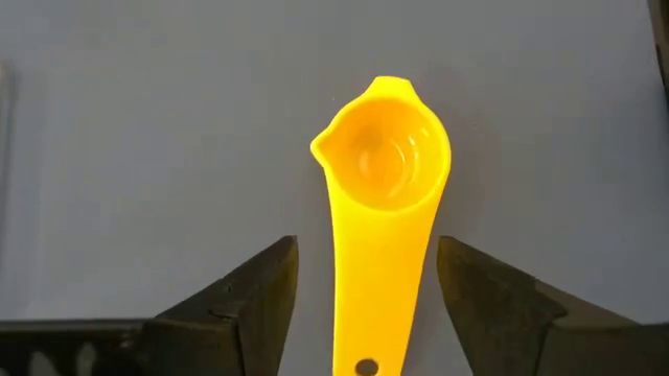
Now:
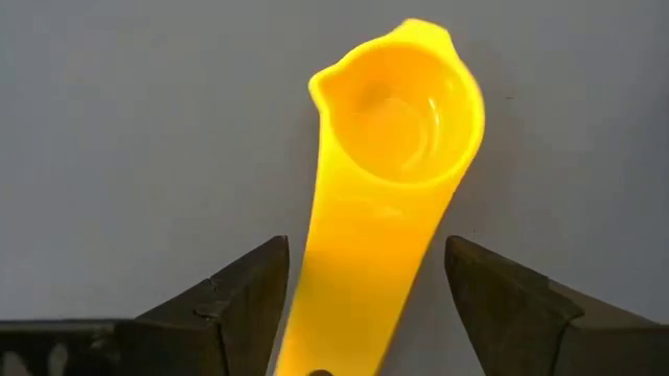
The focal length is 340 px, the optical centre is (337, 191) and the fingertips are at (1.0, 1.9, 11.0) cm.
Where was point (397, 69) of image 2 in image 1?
[376, 119]
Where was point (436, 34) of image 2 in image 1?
[401, 86]
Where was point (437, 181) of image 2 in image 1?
[420, 203]
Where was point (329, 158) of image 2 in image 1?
[337, 202]
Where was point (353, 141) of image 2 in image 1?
[352, 184]
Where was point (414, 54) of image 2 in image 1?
[387, 105]
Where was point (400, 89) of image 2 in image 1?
[382, 134]
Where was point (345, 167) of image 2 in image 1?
[350, 207]
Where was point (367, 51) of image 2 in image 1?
[350, 110]
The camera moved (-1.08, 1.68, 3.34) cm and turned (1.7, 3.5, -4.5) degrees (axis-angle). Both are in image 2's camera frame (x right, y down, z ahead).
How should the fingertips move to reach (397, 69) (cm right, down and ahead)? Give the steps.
In image 1: (376, 119)
Lens distortion: small
With the camera's turn undone = (376, 119) rotated by (-1.7, -3.5, 4.5) degrees = (360, 132)
Parallax in y = 132 − 69 = 63 px
Pixels from centre = 132 − 191 = -59 px
Depth = (focal length × move down − pixels from centre × move ahead) ÷ parallax = (340 × 1.68 − (-59) × 3.34) ÷ 63 = (571.2 − (-197.06)) ÷ 63 = 768.26 ÷ 63 = 12.2 cm
Right of the camera = (x − centre x) × depth ÷ focal length = (397 − 337) × 12.2 ÷ 340 = 2.2 cm
Down from the camera = (y − centre y) × depth ÷ focal length = (69 − 191) × 12.2 ÷ 340 = -4.4 cm
From the fingertips = (right, down, depth) − fingertips = (2.2, -4.4, 12.2) − (1.0, 1.9, 11.0) = (1.2, -6.3, 1.2) cm
If I closed now, would that point be between the fingertips? no
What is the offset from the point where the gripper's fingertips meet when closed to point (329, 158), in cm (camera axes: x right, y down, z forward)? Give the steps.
In image 1: (337, 202)
Lens distortion: small
With the camera's turn undone = (337, 202) rotated by (-1.7, -3.5, 4.5) degrees = (315, 211)
Parallax in y = 211 − 158 = 53 px
Pixels from centre = 211 − 191 = 20 px
Depth = (focal length × move down − pixels from centre × move ahead) ÷ parallax = (340 × 1.68 − 20 × 3.34) ÷ 53 = (571.2 − 66.8) ÷ 53 = 504.4 ÷ 53 = 9.5 cm
Right of the camera = (x − centre x) × depth ÷ focal length = (329 − 337) × 9.5 ÷ 340 = -0.2 cm
Down from the camera = (y − centre y) × depth ÷ focal length = (158 − 191) × 9.5 ÷ 340 = -0.9 cm
From the fingertips = (right, down, depth) − fingertips = (-0.2, -0.9, 9.5) − (1.0, 1.9, 11.0) = (-1.2, -2.8, -1.5) cm
If I closed now, would that point be between the fingertips? no
